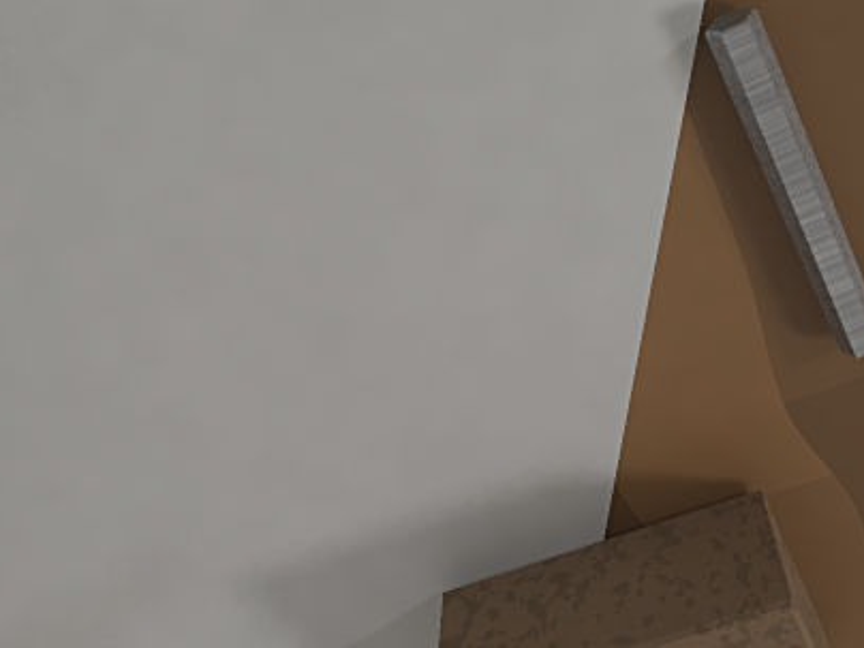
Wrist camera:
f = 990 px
Query: For alignment with the driver bit, is a rightward move of the end effector required? (yes/no)
Result: Yes.
Query: For alignment with pixel (206,95), is a rightward move of the end effector required? (yes/no)
Result: No.
Query: For alignment with pixel (336,274), is a rightward move of the end effector required? (yes/no)
Result: No.
Query: Distance the end effector must still advance to draw even with the driver bit?
Result: Close to 6.4 centimeters.
Query: How far is pixel (206,95) in front of your fingers, counting only the direction they point?
Result: Around 6.8 centimeters to go.
